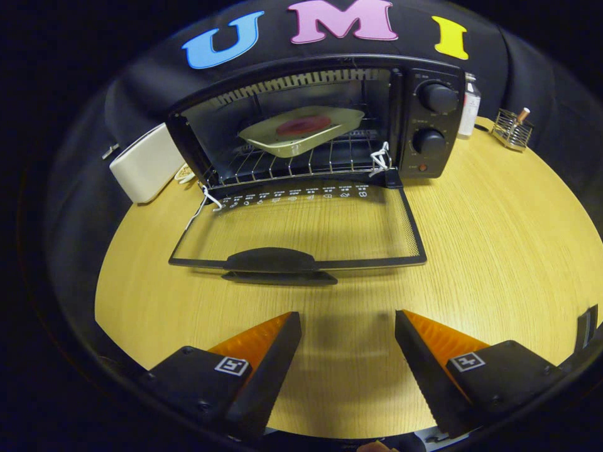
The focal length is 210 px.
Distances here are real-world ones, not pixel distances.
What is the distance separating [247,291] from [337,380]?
5.27 inches

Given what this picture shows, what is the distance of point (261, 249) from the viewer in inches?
6.89

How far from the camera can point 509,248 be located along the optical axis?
0.488 ft

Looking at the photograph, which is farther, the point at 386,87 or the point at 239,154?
the point at 239,154

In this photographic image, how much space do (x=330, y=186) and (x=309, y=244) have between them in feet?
0.345

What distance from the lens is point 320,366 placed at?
5.42 inches

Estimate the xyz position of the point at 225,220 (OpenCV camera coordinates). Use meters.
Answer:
(-0.112, -0.011, 0.285)

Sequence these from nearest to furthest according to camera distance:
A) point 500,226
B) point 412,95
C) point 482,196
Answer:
point 412,95
point 500,226
point 482,196

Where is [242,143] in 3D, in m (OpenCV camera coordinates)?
(-0.109, -0.164, 0.325)

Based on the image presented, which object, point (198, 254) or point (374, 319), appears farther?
point (198, 254)

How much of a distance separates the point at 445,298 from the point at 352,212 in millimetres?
152

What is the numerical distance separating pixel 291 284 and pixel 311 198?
13.4 centimetres

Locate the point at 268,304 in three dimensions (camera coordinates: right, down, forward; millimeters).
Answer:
(-36, 88, 189)

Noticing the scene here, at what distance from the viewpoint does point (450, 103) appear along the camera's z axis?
12.0cm

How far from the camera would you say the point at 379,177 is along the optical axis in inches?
9.47

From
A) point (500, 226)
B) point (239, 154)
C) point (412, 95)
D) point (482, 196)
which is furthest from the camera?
point (239, 154)

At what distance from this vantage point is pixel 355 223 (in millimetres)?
228

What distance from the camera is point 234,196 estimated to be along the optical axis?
299 millimetres

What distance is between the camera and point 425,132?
16.8 centimetres

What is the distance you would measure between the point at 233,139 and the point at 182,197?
167mm

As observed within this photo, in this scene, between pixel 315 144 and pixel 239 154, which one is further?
pixel 239 154

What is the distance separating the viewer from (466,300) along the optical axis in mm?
137

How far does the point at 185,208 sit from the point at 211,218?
8.8 centimetres
